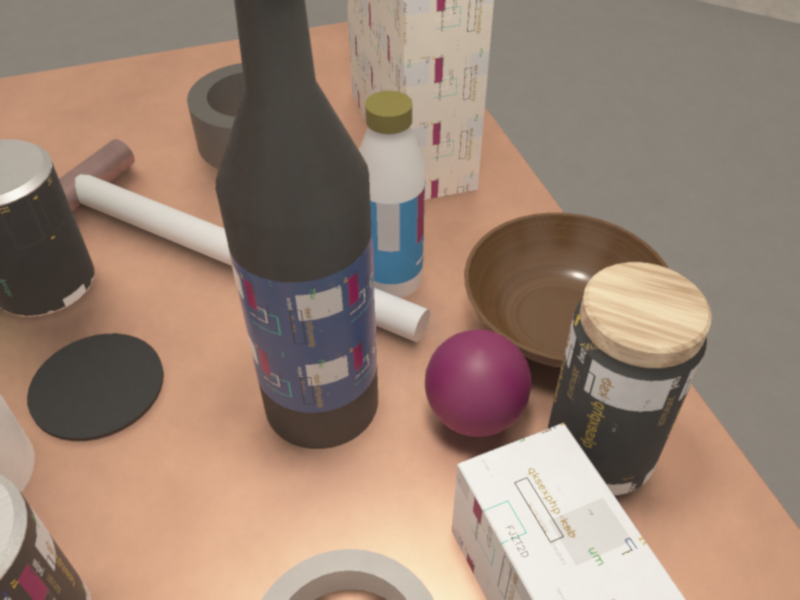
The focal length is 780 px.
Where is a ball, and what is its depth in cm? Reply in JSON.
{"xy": [477, 383], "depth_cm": 45.5}
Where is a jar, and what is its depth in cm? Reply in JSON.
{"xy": [630, 368], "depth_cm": 38.5}
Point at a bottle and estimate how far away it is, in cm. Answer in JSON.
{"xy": [395, 192], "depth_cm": 51.2}
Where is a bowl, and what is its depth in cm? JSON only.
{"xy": [544, 276], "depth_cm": 59.1}
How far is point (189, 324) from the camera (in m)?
0.568
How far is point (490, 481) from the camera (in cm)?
39.3
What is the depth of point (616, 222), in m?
1.750
